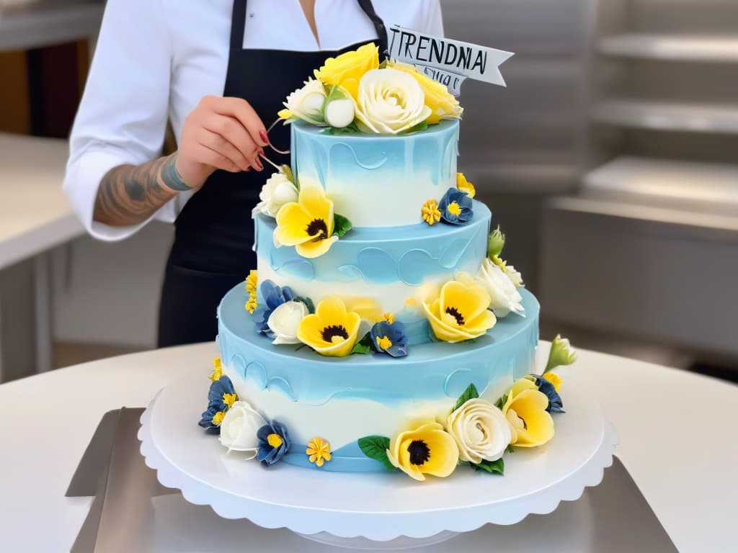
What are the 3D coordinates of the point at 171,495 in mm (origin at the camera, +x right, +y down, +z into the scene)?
(-226, 251, 1091)

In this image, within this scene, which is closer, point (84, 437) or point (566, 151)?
point (84, 437)

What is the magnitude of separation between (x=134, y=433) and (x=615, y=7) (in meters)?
2.26

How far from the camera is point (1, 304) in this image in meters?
2.64

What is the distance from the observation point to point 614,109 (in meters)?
2.90

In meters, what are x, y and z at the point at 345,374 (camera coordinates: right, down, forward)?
(-0.02, 0.10, 0.94)

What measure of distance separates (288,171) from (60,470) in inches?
18.8

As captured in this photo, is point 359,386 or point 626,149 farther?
point 626,149

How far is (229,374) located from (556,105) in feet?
7.13

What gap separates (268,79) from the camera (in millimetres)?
1571

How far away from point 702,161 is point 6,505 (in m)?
2.54

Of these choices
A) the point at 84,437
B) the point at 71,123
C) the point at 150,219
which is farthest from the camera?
the point at 71,123

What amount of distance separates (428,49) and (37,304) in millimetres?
2005

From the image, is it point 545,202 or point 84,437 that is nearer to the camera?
point 84,437

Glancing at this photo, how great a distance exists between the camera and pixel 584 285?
307 cm

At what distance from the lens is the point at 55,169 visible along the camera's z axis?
8.79ft

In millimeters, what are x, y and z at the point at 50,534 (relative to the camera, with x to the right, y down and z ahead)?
(-350, 283, 1044)

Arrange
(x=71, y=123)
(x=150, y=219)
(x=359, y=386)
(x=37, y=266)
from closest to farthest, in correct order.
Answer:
1. (x=359, y=386)
2. (x=150, y=219)
3. (x=37, y=266)
4. (x=71, y=123)

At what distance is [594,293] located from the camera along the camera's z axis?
3.05 metres

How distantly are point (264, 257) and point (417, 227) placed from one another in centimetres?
17

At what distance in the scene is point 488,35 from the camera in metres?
2.98

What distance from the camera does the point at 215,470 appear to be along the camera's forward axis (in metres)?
0.95

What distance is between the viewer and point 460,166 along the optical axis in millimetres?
3182
